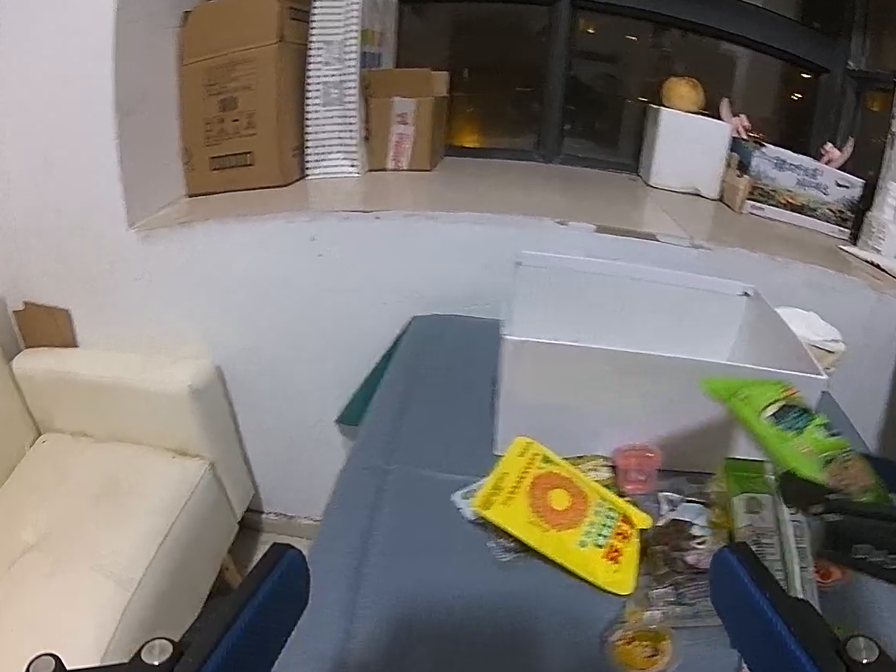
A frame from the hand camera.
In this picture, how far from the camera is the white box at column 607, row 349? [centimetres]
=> The depth is 35.9 cm.
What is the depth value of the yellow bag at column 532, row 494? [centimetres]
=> It's 34.3 cm away.
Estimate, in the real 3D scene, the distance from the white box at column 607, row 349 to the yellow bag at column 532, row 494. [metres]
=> Estimated: 0.122 m.
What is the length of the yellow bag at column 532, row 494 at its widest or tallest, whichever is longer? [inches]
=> around 5.0 in
